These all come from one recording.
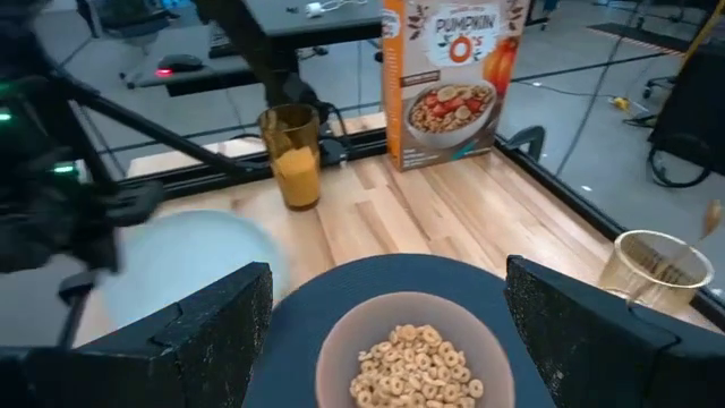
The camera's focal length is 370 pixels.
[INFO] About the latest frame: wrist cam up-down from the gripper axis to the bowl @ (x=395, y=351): 0.223 metres down
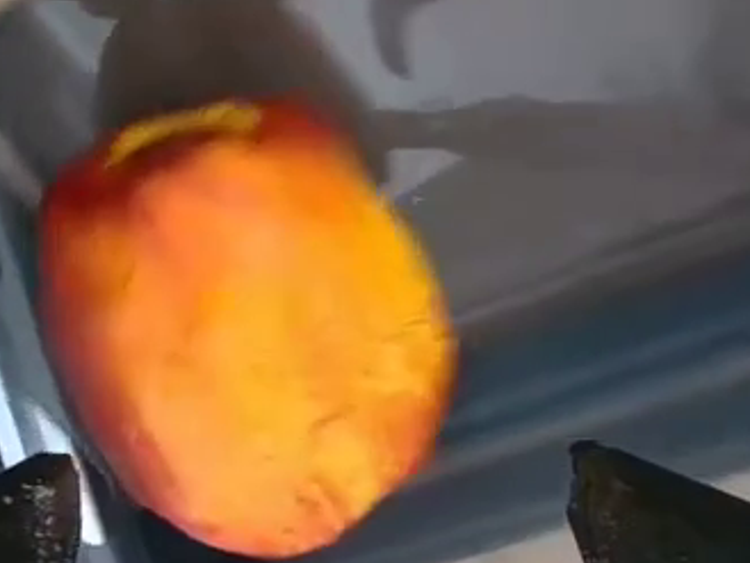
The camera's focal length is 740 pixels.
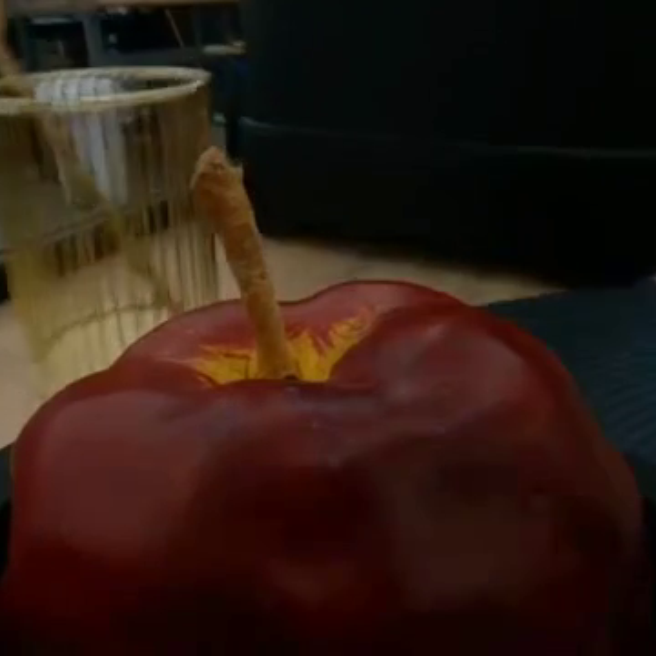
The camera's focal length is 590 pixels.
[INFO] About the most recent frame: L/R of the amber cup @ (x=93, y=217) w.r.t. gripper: left
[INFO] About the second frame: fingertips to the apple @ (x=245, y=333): 0.014 metres to the left, 0.014 metres up and 0.019 metres forward
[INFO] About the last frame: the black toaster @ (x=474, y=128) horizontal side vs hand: right
